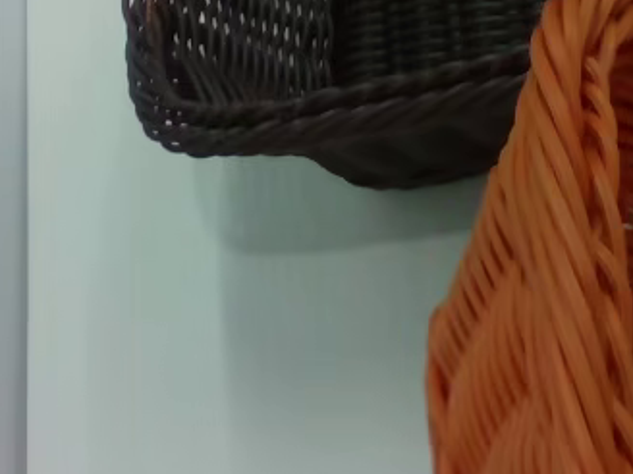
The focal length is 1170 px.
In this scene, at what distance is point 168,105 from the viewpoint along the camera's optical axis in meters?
0.361

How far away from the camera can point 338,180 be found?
45.7 centimetres

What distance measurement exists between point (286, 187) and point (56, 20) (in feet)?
0.593

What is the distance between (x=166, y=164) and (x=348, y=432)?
15.4cm

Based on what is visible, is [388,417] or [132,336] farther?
[132,336]

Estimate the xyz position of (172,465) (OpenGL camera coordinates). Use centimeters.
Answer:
(-5.6, -8.8, -45.9)

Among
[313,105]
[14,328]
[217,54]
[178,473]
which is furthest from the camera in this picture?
[14,328]

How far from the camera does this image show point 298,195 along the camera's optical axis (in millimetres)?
466

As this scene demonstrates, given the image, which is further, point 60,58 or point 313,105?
point 60,58

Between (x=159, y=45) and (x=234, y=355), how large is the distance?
13.8 cm

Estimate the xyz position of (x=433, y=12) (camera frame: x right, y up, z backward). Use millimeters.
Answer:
(44, 85, -441)

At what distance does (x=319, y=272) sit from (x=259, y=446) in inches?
2.68

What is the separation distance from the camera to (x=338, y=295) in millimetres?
441

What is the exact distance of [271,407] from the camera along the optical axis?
0.442 metres

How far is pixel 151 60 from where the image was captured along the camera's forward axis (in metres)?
0.374

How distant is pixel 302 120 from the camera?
338mm

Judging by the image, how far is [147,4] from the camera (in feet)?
1.256

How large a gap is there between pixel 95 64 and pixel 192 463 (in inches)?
7.99

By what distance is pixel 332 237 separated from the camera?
450 mm

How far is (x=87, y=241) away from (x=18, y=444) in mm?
91

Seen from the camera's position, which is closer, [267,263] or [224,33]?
[224,33]

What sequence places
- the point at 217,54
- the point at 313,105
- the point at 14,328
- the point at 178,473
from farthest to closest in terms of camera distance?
the point at 14,328, the point at 178,473, the point at 217,54, the point at 313,105

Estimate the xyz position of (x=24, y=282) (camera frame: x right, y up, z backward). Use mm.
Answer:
(-133, -21, -537)
